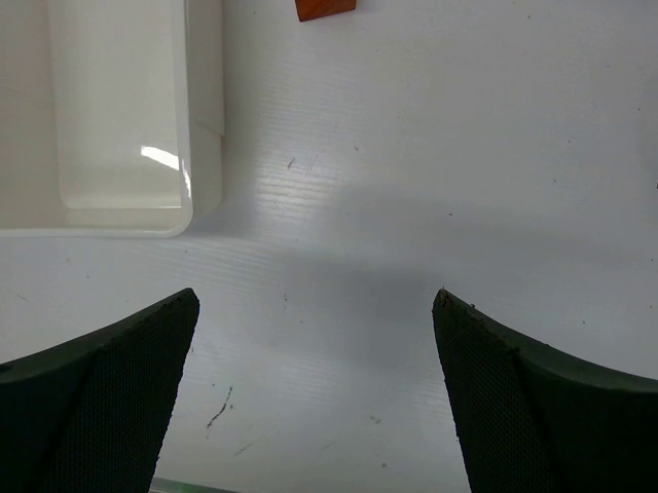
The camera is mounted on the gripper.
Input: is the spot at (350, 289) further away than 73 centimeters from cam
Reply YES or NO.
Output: NO
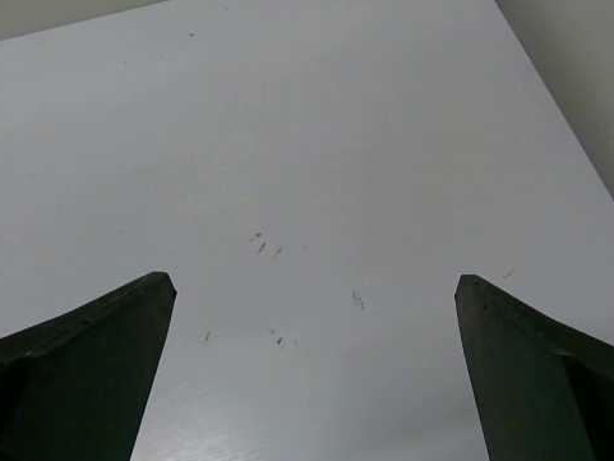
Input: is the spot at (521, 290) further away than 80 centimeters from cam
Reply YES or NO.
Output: NO
